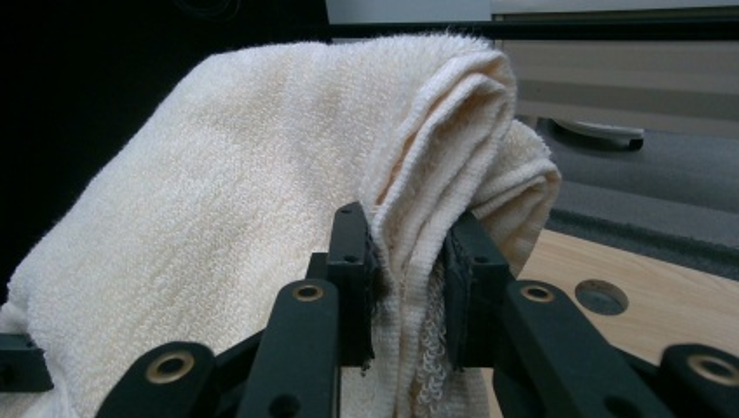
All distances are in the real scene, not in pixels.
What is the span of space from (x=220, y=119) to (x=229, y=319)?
9.1cm

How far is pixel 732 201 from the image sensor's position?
4.249 feet

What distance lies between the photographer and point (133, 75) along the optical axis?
3.321 ft

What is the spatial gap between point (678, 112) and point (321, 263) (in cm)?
141.0

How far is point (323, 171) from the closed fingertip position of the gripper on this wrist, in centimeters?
3.5

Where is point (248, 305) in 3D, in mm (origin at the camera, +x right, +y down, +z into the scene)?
(-37, 30, 115)

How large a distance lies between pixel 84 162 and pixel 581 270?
112.8 cm

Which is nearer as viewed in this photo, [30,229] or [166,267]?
[166,267]

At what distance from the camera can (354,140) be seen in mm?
118

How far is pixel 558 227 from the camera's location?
1.327m

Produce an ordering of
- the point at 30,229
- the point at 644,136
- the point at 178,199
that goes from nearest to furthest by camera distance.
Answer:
1. the point at 178,199
2. the point at 30,229
3. the point at 644,136

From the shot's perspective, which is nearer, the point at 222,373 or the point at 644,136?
the point at 222,373

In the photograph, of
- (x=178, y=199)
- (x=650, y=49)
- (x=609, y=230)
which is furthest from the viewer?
(x=609, y=230)

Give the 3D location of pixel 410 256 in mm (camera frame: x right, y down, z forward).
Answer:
(10, 12, 92)

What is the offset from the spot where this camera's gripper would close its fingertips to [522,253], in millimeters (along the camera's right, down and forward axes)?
(43, 9, 17)

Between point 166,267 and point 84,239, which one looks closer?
point 166,267

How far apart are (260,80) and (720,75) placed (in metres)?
1.341

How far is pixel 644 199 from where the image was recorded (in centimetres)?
136.9

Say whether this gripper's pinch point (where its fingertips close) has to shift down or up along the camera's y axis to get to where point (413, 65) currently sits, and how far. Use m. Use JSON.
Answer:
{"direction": "up", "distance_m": 0.044}

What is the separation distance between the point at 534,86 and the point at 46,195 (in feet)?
4.842

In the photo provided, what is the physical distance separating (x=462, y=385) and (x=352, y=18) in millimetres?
1412

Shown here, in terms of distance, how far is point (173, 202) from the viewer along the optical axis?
0.143 metres

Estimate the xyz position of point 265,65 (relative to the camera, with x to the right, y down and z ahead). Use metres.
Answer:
(-0.045, -0.062, 0.164)

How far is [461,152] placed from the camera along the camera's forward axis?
0.303 ft

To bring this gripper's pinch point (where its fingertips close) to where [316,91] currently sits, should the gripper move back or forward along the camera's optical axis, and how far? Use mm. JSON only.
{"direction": "forward", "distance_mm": 24}

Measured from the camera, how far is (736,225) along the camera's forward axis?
1.209m

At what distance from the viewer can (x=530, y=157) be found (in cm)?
10.6
